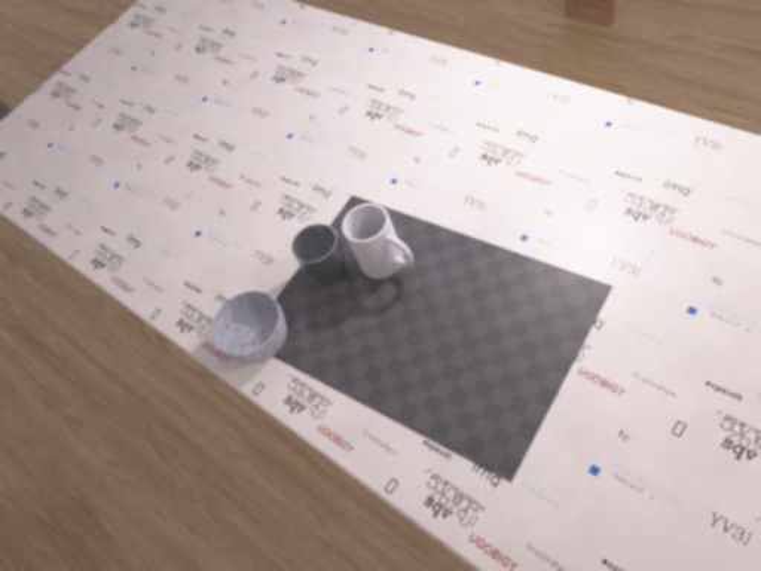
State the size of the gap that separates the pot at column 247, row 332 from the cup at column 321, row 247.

61 mm

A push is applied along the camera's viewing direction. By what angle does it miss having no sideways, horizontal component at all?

36 degrees

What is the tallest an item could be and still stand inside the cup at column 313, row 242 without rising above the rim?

70 mm

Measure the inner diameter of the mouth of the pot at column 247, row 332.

102 mm

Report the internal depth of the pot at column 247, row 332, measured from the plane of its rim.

36 mm

